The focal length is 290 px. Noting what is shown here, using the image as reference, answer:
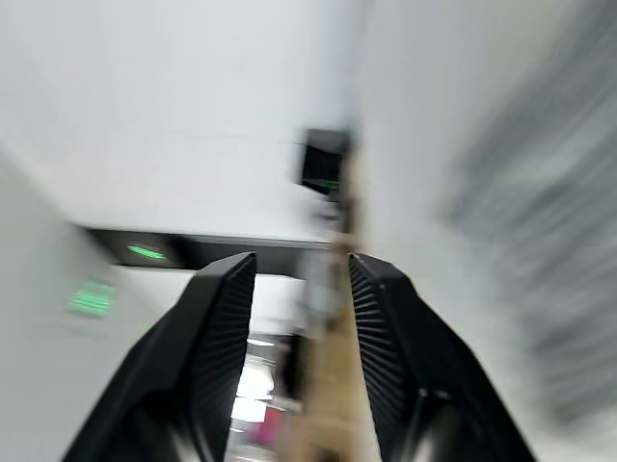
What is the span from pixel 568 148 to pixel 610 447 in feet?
0.401

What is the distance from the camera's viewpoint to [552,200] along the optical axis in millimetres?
136

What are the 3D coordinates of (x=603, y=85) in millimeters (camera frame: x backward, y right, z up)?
(-117, 120, 67)

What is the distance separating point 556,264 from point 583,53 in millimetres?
96

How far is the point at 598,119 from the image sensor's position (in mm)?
119

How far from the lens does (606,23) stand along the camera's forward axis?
11.8cm

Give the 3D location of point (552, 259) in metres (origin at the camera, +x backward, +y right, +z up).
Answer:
(-0.133, 0.110, -0.006)

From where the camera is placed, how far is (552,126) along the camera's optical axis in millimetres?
140

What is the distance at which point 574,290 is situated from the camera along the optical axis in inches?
4.86

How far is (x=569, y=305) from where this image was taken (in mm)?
124

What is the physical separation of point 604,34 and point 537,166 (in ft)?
0.193

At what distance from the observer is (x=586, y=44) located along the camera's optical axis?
0.417 ft

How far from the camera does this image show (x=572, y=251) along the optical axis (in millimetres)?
126

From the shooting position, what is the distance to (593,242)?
0.386ft

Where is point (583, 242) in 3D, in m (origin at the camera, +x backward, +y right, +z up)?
(-0.121, 0.114, 0.002)
